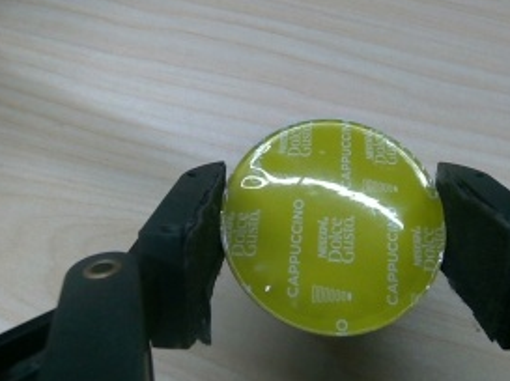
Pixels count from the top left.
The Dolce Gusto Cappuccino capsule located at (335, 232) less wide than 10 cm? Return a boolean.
true

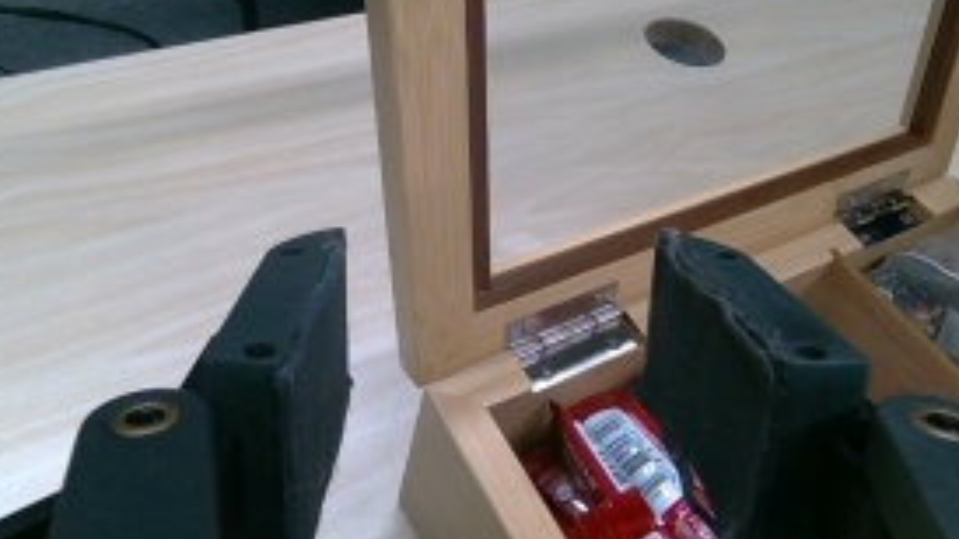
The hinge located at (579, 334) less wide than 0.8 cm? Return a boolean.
false

